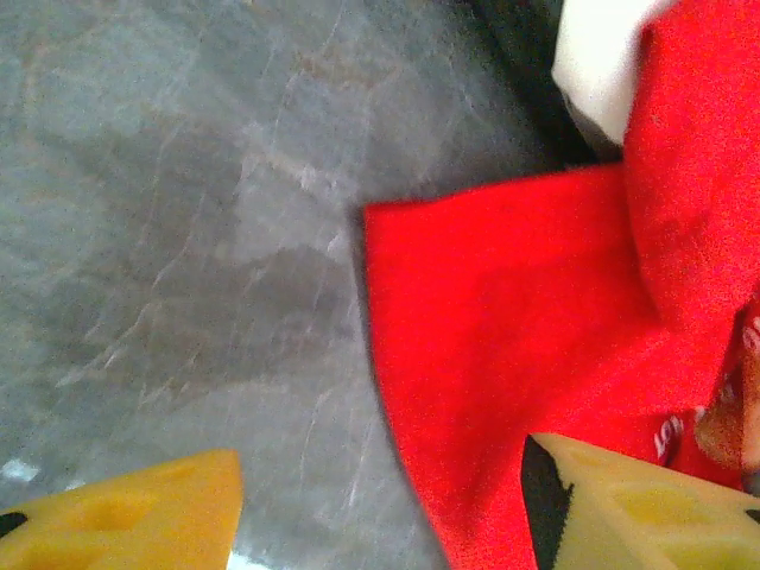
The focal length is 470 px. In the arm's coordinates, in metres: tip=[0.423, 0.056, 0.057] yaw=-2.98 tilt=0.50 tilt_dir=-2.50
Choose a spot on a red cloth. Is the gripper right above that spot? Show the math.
Red cloth: at (515, 315)
Where the gripper would land: (315, 380)
Offset right in the image: about 0.052 m
Offset up in the image: about 0.017 m
Image right, in the arm's axes = (cos(yaw), sin(yaw)) = (cos(-2.98), sin(-2.98)) = (-0.987, -0.161)
Image up, in the arm's axes = (-sin(yaw), cos(yaw)) = (0.161, -0.987)
Move = offset right * image right + offset up * image up = 0.052 * (-0.987, -0.161) + 0.017 * (0.161, -0.987) = (-0.049, -0.025) m
Target = tip + move = (0.423, 0.056) + (-0.049, -0.025) = (0.374, 0.031) m
Length of the move = sqrt((-0.049)^2 + (-0.025)^2) = 0.055 m
Lined up (within 0.02 m)? 0.055 >= 0.02, so no
